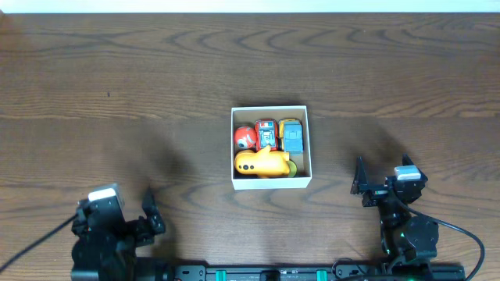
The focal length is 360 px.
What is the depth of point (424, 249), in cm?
57.9
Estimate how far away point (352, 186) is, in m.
0.747
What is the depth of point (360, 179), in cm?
70.8
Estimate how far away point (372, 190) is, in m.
0.693
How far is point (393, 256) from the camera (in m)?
0.675
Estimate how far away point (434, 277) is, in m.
0.634
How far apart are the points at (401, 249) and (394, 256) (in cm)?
4.4
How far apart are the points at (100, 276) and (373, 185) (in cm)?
50.6
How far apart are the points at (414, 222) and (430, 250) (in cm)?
4.9
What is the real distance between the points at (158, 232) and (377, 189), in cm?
42.0
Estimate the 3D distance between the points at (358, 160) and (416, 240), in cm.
20.9
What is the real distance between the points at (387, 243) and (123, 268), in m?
0.472
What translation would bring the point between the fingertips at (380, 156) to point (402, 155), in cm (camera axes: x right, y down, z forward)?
4.7, -0.2, -0.3
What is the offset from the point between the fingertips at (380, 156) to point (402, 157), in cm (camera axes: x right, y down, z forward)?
4.7, 0.2, -0.2
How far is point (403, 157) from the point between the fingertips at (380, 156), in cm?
4.8
